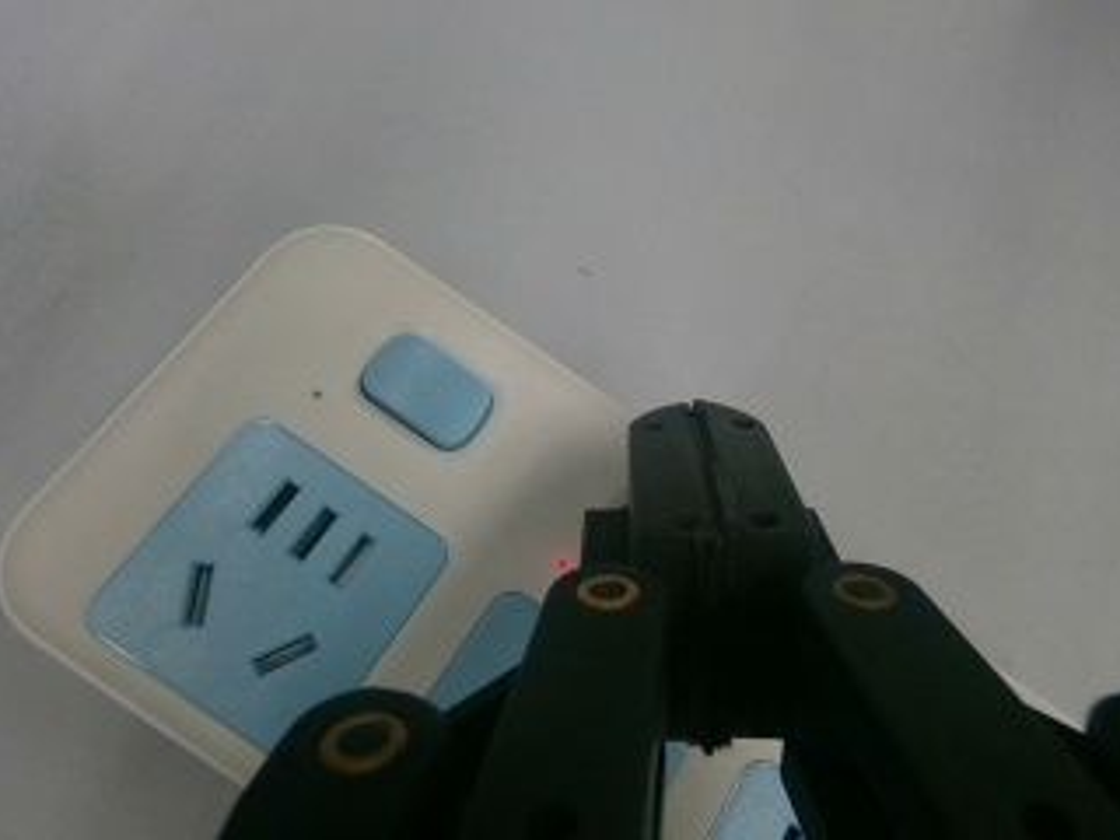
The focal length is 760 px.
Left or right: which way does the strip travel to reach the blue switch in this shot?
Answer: right
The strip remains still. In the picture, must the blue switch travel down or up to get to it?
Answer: down
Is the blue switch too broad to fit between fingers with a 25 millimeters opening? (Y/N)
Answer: N
